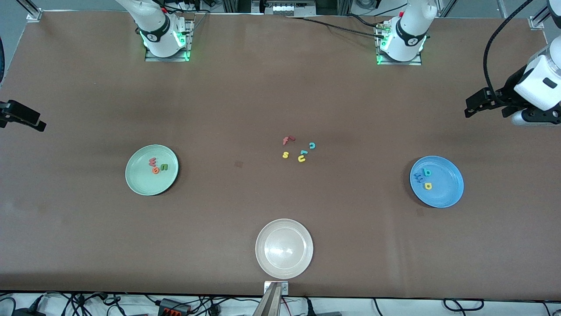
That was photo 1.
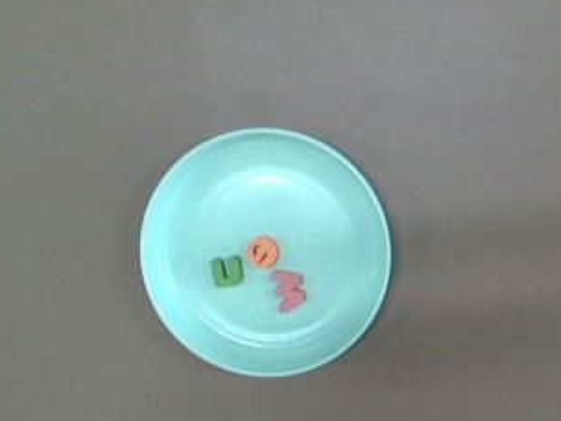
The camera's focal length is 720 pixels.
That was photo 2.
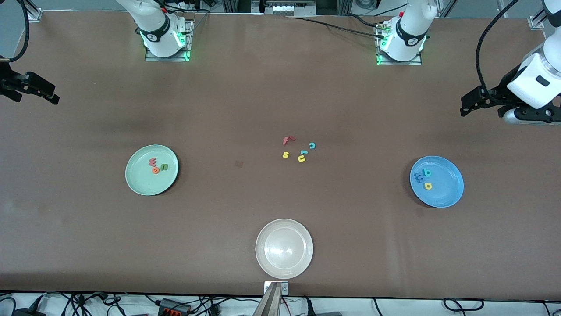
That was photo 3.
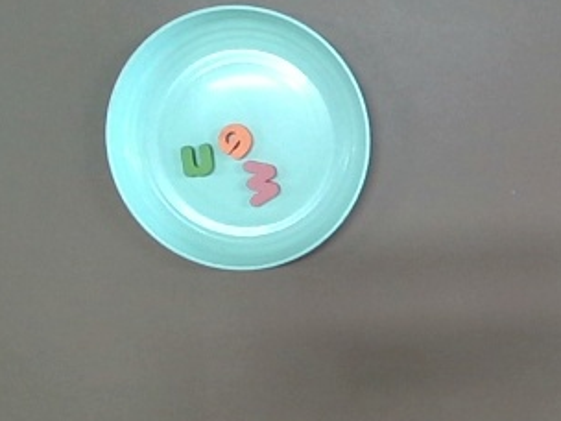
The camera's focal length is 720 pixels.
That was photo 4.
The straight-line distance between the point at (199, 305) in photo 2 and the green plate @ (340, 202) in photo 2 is 14.4 centimetres.
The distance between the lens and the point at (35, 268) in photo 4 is 61.7 centimetres.
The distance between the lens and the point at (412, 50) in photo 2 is 55.7 centimetres.
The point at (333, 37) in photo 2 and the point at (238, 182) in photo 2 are 13.8 centimetres apart.
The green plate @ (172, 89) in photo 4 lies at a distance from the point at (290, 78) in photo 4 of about 9.2 centimetres.
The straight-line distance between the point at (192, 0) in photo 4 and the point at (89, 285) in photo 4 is 24.2 centimetres.
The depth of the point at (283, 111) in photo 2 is 58.3 centimetres.
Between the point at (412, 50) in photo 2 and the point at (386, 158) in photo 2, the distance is 8.8 centimetres.
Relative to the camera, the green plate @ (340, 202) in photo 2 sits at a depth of 57.6 centimetres.
